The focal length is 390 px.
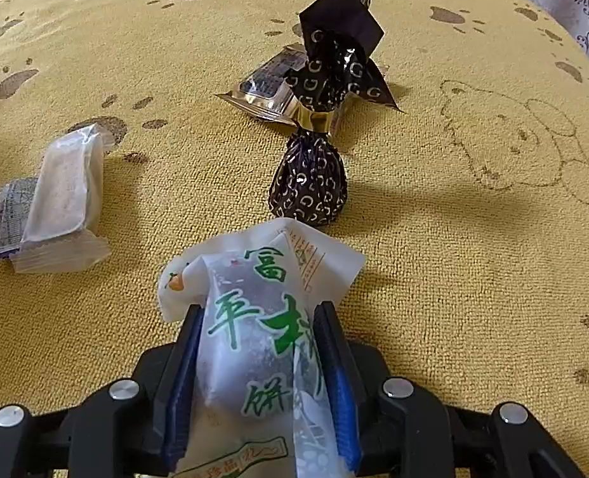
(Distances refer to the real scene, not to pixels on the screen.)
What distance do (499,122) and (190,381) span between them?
0.214m

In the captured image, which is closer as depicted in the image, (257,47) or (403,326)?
(403,326)

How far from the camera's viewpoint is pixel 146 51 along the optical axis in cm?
25.1

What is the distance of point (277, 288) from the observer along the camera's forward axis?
10.1cm

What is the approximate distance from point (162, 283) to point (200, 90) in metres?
0.142

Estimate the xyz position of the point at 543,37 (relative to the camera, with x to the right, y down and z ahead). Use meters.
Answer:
(0.261, -0.198, 0.300)

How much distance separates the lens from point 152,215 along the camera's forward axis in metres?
0.157

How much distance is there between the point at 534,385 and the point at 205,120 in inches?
7.67

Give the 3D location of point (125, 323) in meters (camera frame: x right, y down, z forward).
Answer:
(-0.060, 0.031, 0.128)

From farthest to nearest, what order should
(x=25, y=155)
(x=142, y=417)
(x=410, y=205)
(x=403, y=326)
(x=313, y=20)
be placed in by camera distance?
(x=25, y=155)
(x=410, y=205)
(x=403, y=326)
(x=313, y=20)
(x=142, y=417)

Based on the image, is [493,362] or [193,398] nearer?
[193,398]

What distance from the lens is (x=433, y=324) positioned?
0.427 ft

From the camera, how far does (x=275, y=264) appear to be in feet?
0.354

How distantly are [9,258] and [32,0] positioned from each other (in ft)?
1.464

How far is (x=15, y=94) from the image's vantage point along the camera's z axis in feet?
0.734

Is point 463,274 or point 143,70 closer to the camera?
point 463,274

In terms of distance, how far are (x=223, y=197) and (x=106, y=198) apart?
5.6cm

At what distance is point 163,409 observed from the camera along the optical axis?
0.234 feet

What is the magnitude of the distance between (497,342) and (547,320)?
0.089 feet

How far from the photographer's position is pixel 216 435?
83mm

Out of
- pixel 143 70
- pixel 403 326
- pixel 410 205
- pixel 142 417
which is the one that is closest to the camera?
pixel 142 417

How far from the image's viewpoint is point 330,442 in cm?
7.7

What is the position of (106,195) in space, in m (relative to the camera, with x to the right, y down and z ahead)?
(-0.086, -0.019, 0.164)
